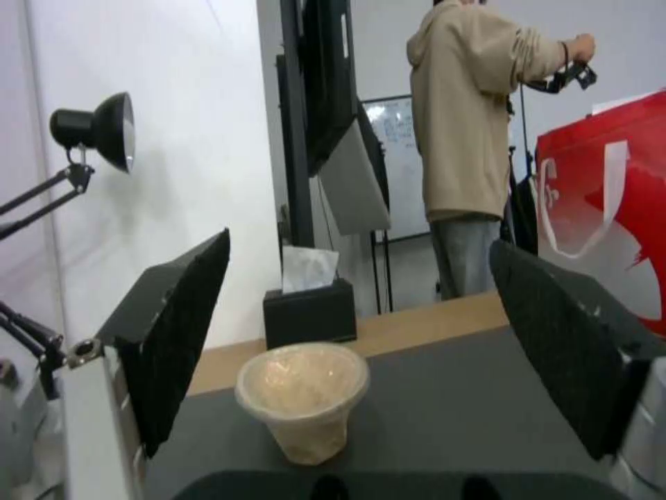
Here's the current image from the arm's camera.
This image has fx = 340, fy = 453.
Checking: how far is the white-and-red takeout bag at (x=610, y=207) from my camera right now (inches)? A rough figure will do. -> 19 in
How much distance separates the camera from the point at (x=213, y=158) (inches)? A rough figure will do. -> 34 in
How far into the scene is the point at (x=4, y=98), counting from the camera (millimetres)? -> 768 mm
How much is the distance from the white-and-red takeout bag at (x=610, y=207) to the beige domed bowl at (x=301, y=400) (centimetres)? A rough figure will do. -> 50 cm
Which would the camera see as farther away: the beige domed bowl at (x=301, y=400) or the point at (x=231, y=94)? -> the point at (x=231, y=94)
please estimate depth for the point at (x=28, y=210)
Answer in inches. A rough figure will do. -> 31 in
